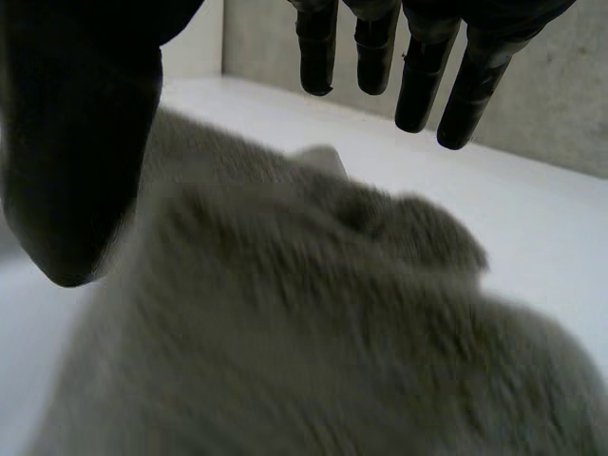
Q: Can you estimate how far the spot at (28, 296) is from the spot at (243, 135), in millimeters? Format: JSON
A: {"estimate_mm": 380}
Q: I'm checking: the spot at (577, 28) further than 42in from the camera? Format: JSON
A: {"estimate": false}
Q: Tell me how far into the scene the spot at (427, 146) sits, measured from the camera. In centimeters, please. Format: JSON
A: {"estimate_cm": 61.3}
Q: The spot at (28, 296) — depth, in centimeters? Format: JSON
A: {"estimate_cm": 27.1}
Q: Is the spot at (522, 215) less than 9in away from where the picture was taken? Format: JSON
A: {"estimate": false}
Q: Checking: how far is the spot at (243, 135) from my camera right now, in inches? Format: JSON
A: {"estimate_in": 22.8}
